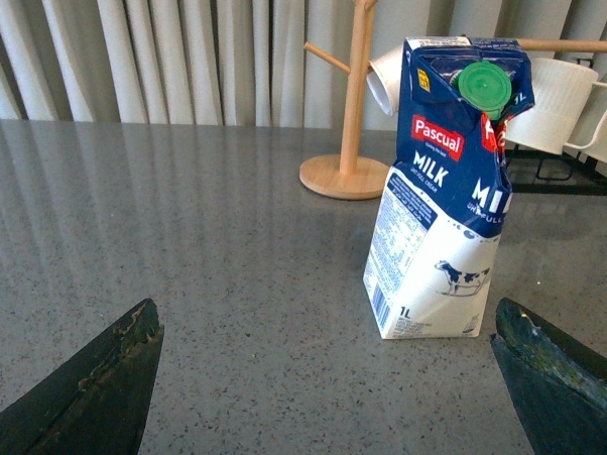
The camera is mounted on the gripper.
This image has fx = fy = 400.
The forward distance from the fingertips along the gripper's pointing direction to the green cap is 15.3 centimeters.
Relative to the end effector, the green cap falls on the right.
The wooden stand near x=346, y=176 sits 44.2 centimeters from the gripper's fingertips.
To point right at the green cap, the image-frame shift for the gripper is up.
